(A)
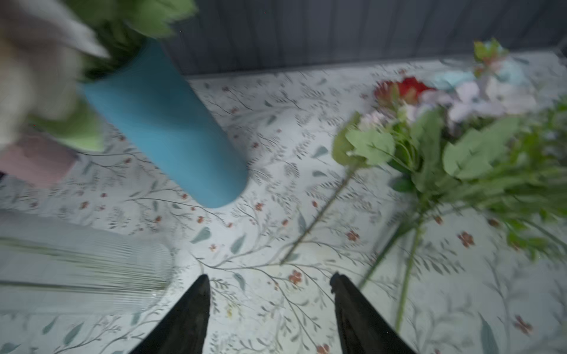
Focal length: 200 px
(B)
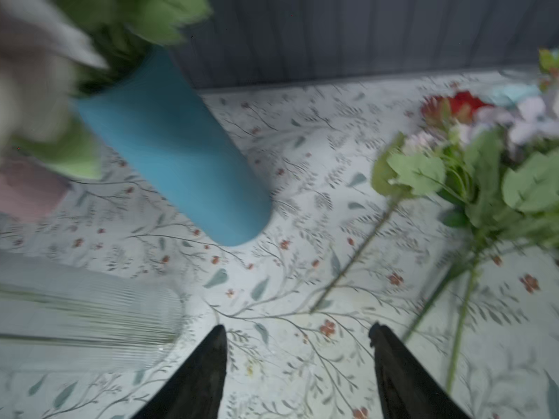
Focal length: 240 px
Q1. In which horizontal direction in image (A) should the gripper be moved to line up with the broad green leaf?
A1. right

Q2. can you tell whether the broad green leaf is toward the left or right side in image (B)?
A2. right

